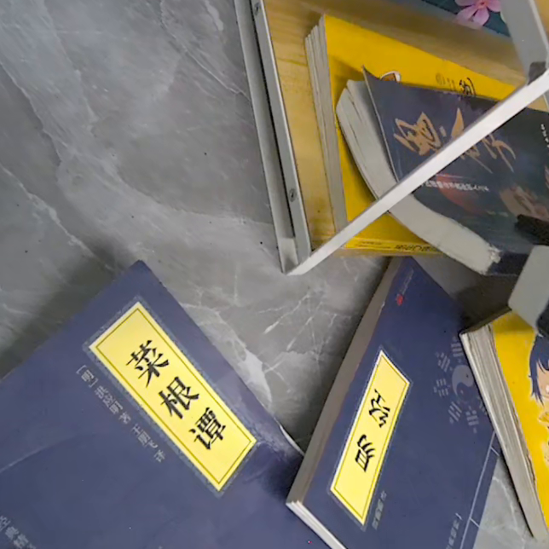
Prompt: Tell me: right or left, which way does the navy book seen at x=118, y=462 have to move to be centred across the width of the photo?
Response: right

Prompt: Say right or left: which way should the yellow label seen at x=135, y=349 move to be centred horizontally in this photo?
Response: right

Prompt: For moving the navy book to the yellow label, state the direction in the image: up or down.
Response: up

